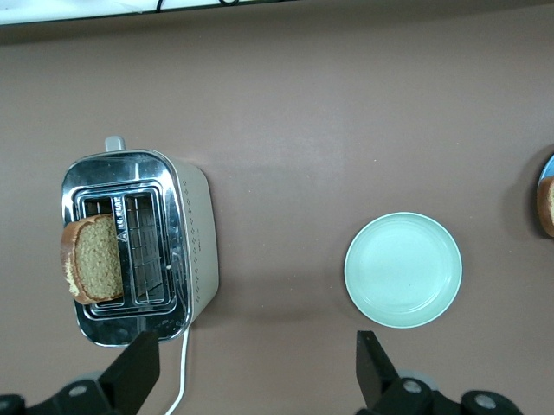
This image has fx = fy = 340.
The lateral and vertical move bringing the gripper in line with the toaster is 14.5 centimeters to the left and 6.0 centimeters up.
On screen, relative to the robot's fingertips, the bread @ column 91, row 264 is higher.
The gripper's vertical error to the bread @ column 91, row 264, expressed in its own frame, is 2.1 centimeters down.
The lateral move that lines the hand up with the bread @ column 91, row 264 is 21.4 centimeters to the left.
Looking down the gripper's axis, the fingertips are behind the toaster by 25.6 centimeters.
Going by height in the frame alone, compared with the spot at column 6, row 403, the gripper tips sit higher.
